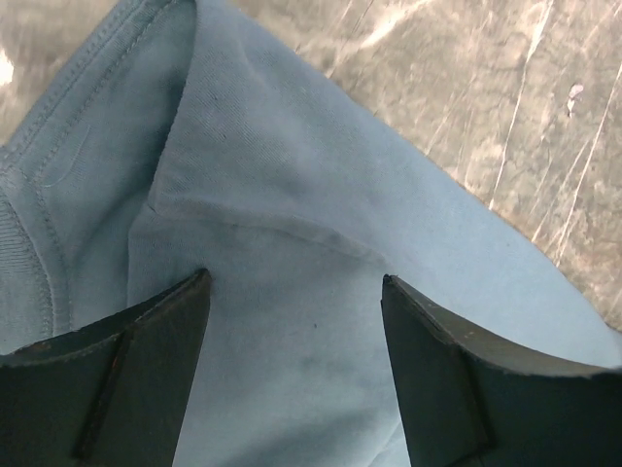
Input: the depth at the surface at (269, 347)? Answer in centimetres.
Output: I'd say 18.5 cm.
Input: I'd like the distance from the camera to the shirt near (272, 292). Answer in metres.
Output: The shirt near (272, 292) sits about 0.173 m away.
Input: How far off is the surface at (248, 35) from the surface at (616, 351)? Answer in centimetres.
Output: They're about 47.2 cm apart.
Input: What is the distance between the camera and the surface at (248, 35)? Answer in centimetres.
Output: Looks like 13.0 cm.
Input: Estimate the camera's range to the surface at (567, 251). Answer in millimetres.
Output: It's roughly 296 mm from the lens.
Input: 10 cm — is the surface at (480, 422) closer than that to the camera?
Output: yes
